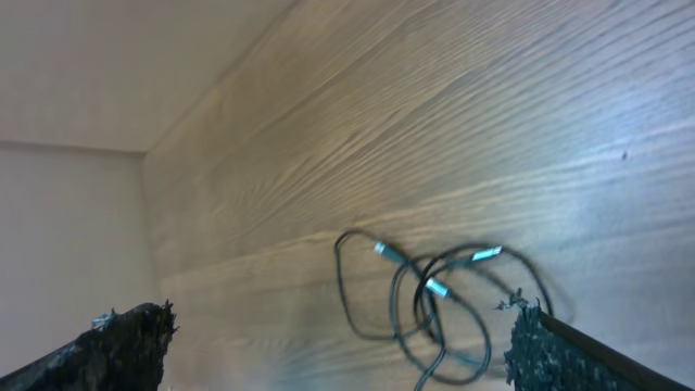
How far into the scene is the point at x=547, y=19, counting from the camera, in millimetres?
330 mm
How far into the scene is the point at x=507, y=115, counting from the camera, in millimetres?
358 mm
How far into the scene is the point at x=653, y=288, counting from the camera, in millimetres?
285 mm
